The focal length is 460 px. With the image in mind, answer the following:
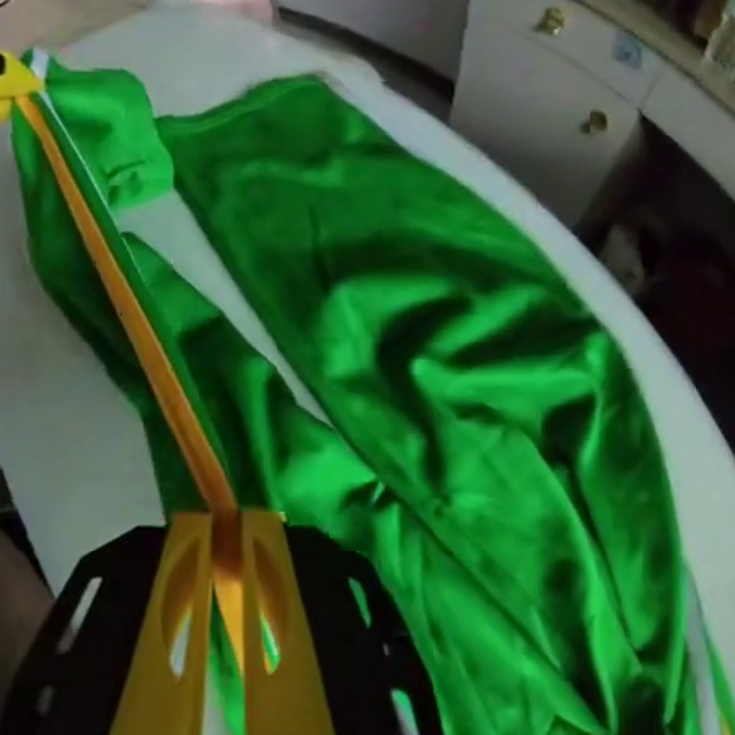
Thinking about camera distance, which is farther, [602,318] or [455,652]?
[602,318]

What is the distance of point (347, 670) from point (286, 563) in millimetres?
30

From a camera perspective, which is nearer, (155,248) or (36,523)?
(36,523)

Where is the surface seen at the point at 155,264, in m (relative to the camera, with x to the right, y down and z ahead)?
(-0.130, -0.072, 0.278)

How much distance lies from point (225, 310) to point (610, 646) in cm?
30.0

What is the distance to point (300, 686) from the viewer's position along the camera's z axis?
61 mm

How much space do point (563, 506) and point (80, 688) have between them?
0.25 m

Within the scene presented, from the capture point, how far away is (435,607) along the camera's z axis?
216 mm

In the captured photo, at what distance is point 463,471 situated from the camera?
9.82 inches

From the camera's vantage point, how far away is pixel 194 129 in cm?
36.3

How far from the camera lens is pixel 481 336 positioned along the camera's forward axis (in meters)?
0.29

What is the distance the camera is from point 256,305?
0.28 m

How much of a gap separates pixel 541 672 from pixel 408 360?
18.6cm

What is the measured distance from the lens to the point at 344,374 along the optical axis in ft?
0.89

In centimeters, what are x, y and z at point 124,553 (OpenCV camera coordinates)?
(-5.0, 3.8, 8.1)

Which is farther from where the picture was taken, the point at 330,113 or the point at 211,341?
the point at 330,113

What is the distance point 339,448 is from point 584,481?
143mm

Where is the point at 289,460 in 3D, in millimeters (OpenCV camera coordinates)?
(-40, 47, 232)

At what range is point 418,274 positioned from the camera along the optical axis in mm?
305

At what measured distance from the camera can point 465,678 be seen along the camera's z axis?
0.666 ft

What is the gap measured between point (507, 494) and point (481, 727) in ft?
0.41
